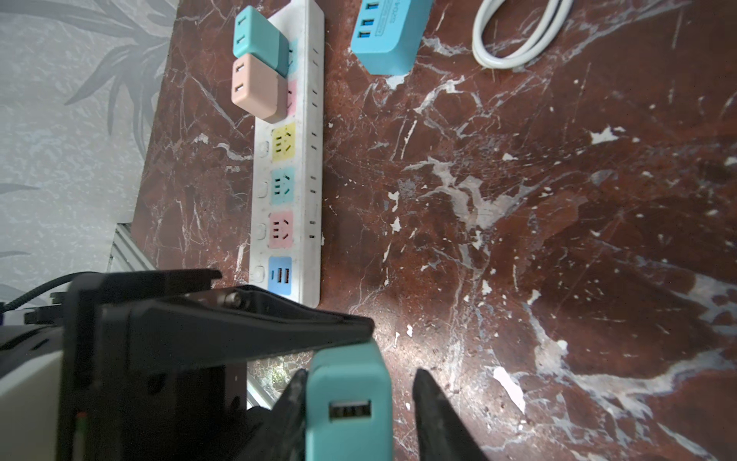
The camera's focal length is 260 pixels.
Operator: If you slide a card upward over the picture from the bottom, which of the teal charger seen at (349,381) or the teal plug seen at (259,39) disappears sooner?
A) the teal charger B) the teal plug
Robot: A
Operator: If the teal charger seen at (349,381) and the teal plug were slid sideways until both sat on one line of sight from the camera, which would block the view of the other, the teal plug or the teal charger seen at (349,381)?
A) the teal charger B) the teal plug
Robot: A
Operator: If the image is covered over from the bottom upward, is the teal plug hidden before the teal charger seen at (349,381)?
A) no B) yes
Robot: A
Operator: From the camera's perspective, if the gripper moves sideways to knock the teal plug aside, is the gripper side farthest from the teal plug its right or left?
A) left B) right
Robot: B
Operator: For a loop over y counting down from height-1 in top-left-origin pixel coordinates, which is reached first, the blue power strip seen at (392,21) or the white power strip seen at (288,143)?
A) the blue power strip B) the white power strip
Robot: B
Operator: If you number the objects in this photo along a horizontal line so that the pink charger seen at (259,85) gets a smaller number than the blue power strip seen at (392,21), do you start counting from the right or left?
A) left B) right
Robot: A
